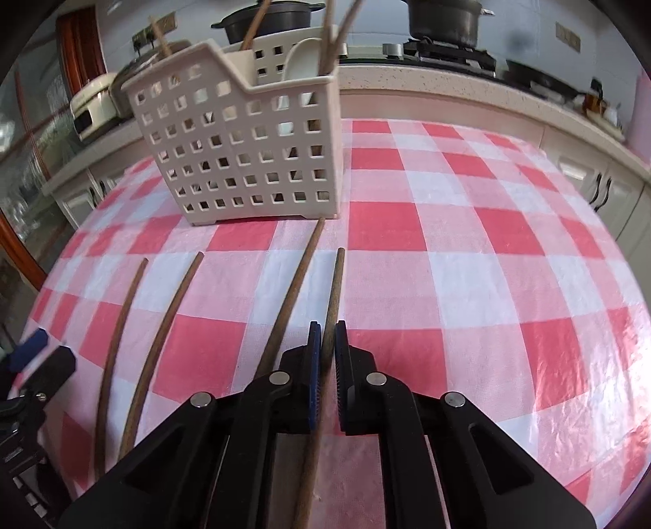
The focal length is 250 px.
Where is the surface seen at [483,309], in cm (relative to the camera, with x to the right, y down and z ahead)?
(9.5, 2.5, 13.1)

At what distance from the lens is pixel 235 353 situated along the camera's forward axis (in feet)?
0.43

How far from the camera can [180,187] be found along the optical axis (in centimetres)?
17.6

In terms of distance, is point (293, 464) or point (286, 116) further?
point (286, 116)

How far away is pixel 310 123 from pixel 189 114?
0.271 feet

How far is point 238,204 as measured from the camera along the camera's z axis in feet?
0.62

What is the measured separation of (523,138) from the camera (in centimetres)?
31.8

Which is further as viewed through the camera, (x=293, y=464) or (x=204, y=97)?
(x=204, y=97)

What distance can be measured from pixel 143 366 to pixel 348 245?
166mm

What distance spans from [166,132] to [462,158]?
1.010 ft

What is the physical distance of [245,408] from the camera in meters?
0.06

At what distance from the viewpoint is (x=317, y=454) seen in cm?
9.3

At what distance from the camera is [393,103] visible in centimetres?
33.0

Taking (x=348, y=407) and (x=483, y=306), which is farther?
(x=483, y=306)

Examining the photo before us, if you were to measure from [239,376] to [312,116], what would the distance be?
0.15m

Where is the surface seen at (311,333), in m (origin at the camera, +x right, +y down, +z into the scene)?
(-0.007, 0.029, 0.113)

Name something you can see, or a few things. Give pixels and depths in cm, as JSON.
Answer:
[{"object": "white spoon", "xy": [301, 61], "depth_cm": 14.3}]

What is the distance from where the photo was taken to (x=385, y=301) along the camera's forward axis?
0.14m
